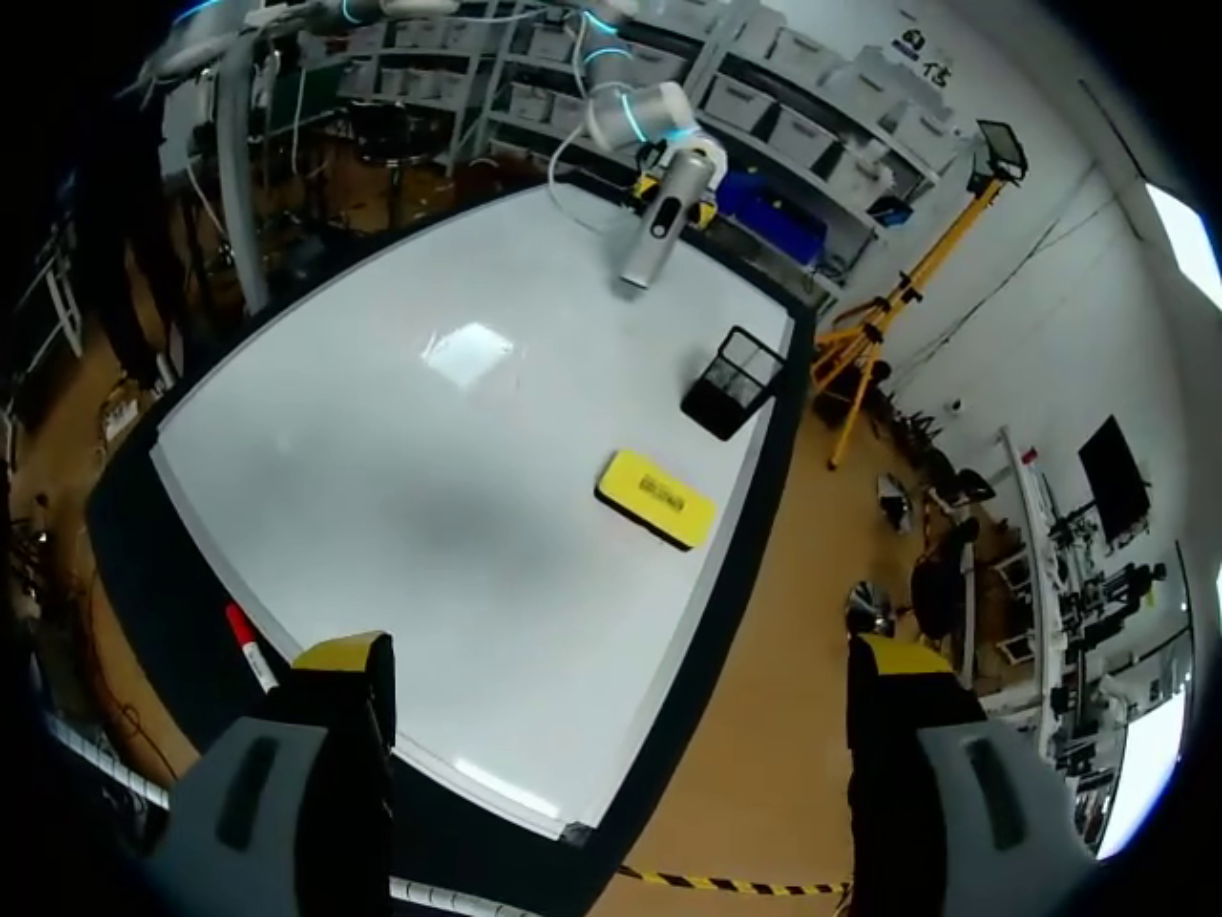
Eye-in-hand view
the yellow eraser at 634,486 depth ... 36.5 centimeters
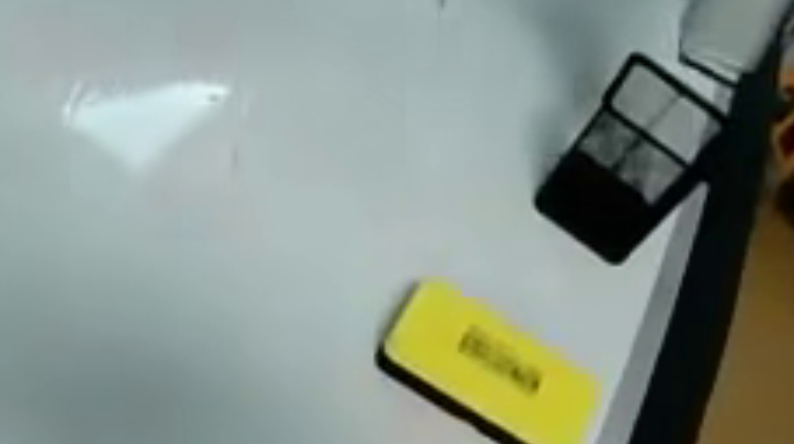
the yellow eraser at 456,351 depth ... 36.5 centimeters
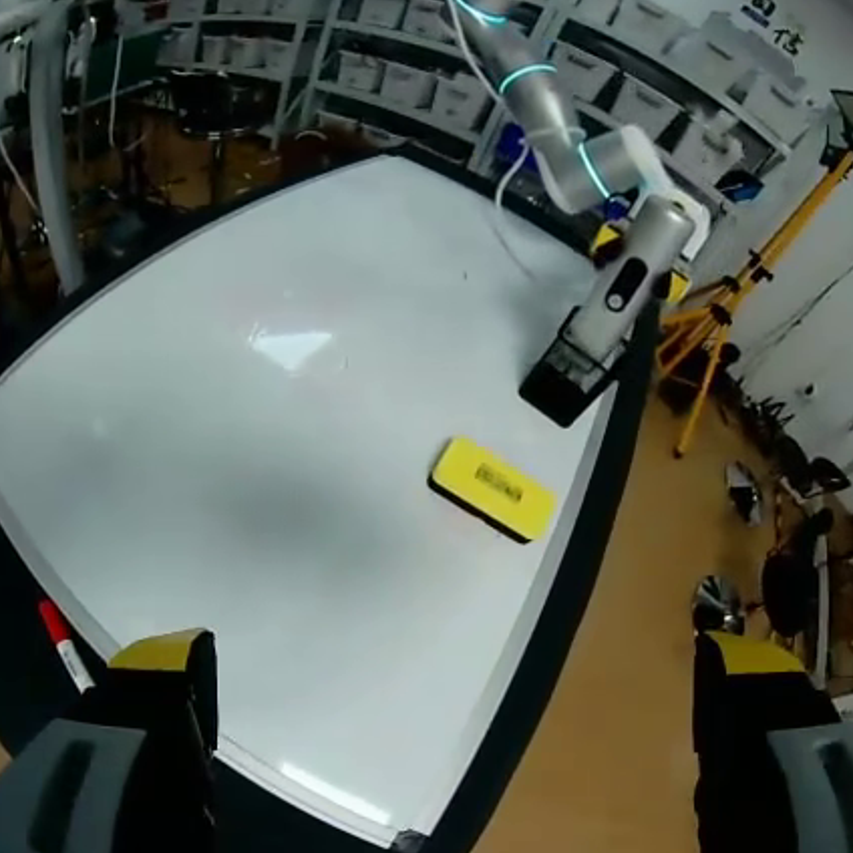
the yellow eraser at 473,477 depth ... 36.5 centimeters
